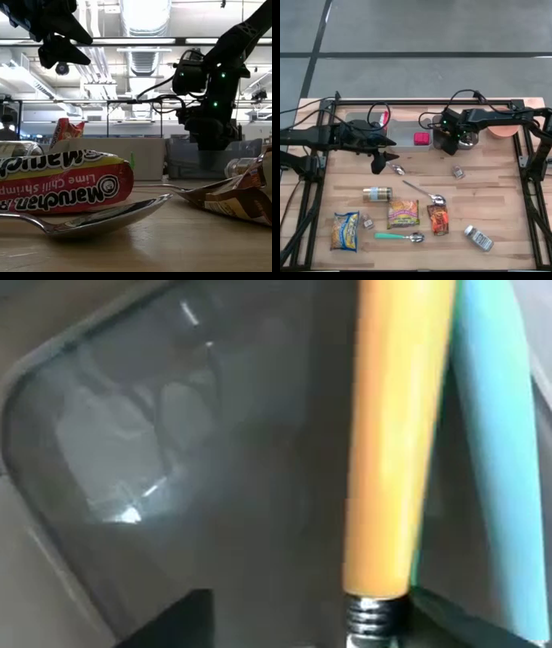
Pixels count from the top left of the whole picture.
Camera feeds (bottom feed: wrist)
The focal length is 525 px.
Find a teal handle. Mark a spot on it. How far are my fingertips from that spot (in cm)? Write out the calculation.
Where the fingertips would meet: pixel (317, 616), depth ≈ 10.9 cm
Teal handle: pixel (503, 450), depth ≈ 11.0 cm
Forward = object depth - fingertip depth = 11.0 - 10.9 = 0.1 cm
Right of the fingertips ≈ 3.9 cm
Down from the fingertips ≈ -3.4 cm
Straight-line distance = sqrt(forward^2 + right^2 + down^2) = sqrt(0.1^2 + 3.9^2 + (-3.4)^2) = 5.2 cm
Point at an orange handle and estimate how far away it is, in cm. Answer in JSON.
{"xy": [398, 418], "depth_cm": 9.0}
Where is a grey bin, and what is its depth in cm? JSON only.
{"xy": [125, 450], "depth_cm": 12.5}
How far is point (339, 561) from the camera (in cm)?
12.9
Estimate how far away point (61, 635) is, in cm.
12.9
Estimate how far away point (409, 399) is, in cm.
9.0
